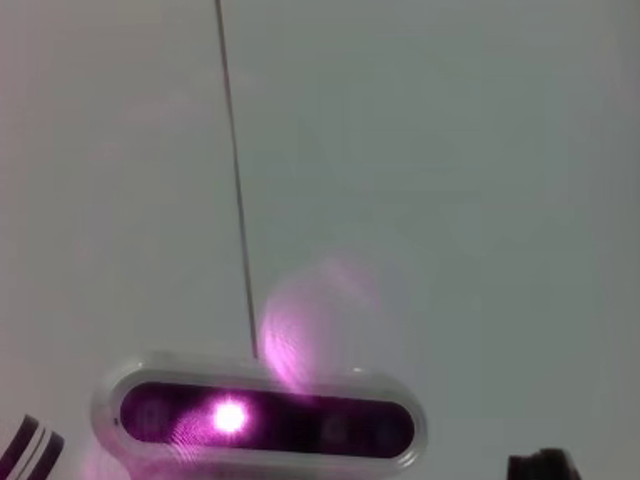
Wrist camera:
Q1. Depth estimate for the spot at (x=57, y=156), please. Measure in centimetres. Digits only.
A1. 71.6

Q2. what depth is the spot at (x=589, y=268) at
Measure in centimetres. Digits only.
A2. 78.7

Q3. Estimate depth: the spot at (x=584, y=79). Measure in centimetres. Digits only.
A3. 79.9

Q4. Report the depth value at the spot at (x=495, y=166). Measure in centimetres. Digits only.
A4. 77.7

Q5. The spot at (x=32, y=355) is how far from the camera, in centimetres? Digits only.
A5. 70.4

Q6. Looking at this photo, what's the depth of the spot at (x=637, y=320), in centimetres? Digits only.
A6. 79.2

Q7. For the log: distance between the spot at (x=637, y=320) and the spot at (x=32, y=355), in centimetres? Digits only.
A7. 45.7

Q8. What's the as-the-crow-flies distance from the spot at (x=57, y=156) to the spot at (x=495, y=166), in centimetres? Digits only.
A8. 32.1

